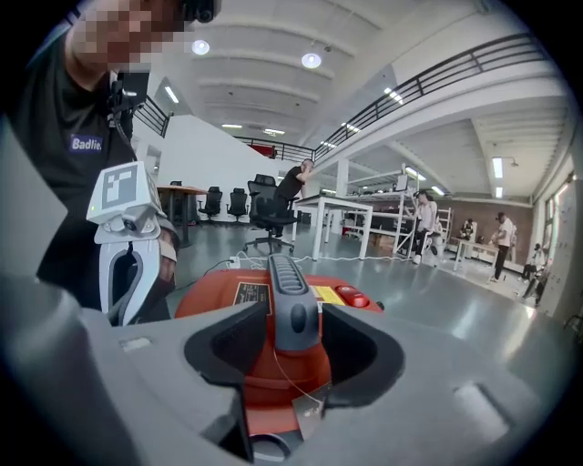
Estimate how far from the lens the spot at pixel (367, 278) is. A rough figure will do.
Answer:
about 4 feet
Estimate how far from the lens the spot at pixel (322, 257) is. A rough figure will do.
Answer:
about 6 feet
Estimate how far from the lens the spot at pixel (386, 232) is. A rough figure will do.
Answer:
about 8 feet
